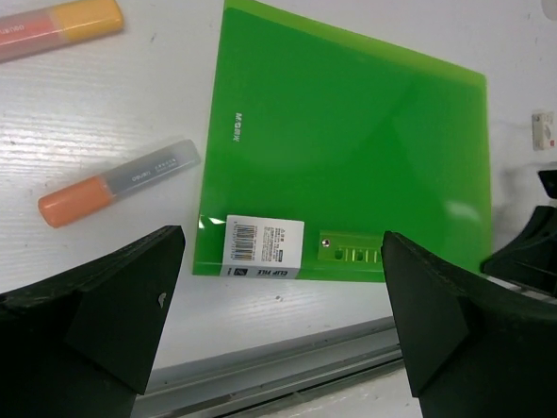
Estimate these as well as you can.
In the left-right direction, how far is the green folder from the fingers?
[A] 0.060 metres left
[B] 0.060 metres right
B
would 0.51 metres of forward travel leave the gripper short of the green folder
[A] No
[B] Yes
A
